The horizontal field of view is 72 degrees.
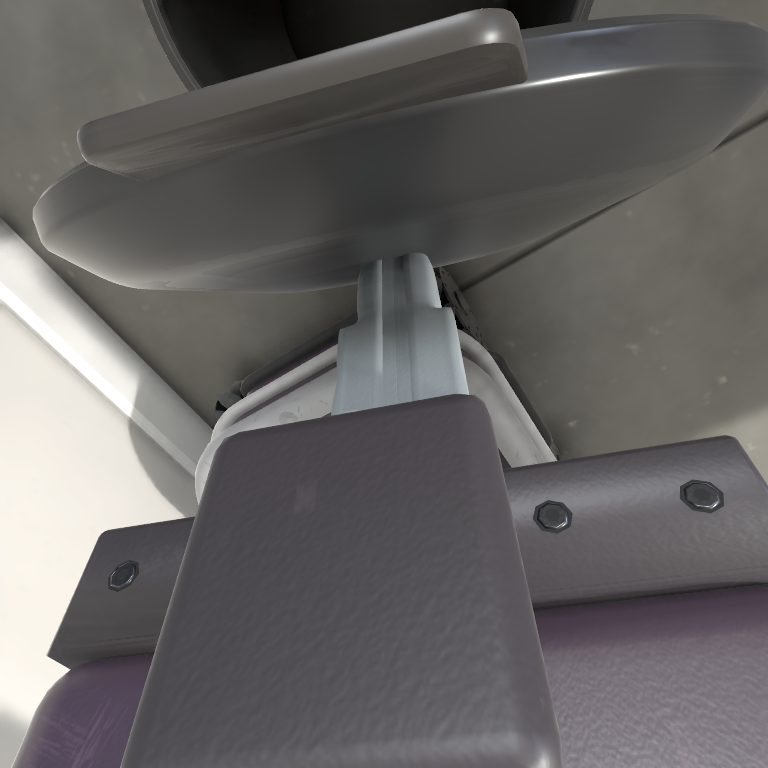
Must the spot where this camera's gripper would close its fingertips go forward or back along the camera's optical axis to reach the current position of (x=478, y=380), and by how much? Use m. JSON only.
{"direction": "forward", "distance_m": 0.378}

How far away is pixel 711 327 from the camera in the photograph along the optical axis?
29.05 inches

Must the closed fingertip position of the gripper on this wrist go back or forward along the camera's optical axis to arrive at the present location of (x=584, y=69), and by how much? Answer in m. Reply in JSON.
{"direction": "back", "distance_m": 0.061}

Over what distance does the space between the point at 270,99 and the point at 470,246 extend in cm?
9.0

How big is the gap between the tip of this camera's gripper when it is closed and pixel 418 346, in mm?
46

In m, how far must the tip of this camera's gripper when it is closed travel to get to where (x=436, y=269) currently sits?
0.521

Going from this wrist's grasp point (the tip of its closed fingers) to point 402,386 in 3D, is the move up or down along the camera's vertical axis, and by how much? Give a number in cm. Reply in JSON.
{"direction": "down", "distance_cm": 2.6}

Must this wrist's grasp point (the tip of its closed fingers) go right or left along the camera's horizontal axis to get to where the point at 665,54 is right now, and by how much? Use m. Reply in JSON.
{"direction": "right", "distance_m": 0.048}

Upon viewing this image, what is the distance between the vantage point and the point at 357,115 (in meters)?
0.091

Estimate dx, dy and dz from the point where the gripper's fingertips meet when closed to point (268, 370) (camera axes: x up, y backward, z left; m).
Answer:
(-0.007, -0.552, 0.161)

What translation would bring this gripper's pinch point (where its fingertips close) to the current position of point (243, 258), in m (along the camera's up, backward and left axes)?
(0.005, 0.028, 0.040)

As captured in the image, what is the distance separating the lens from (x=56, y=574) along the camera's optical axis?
58.5cm

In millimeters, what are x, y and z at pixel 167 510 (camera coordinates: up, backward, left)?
(-181, -754, 310)

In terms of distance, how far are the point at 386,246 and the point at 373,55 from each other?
2.50 inches

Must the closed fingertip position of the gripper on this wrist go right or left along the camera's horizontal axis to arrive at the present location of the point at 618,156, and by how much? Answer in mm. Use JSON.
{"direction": "right", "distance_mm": 47}

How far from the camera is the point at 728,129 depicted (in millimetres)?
145

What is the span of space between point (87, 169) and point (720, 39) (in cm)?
13.4

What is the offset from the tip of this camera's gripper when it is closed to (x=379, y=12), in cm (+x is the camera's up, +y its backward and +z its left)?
(35.9, -39.0, 1.0)

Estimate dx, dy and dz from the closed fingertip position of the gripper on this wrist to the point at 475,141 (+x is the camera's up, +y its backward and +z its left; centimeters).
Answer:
(2.1, 5.6, -1.2)

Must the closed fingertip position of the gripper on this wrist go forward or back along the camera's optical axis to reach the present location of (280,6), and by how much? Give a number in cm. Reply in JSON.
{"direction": "forward", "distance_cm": 39.1}
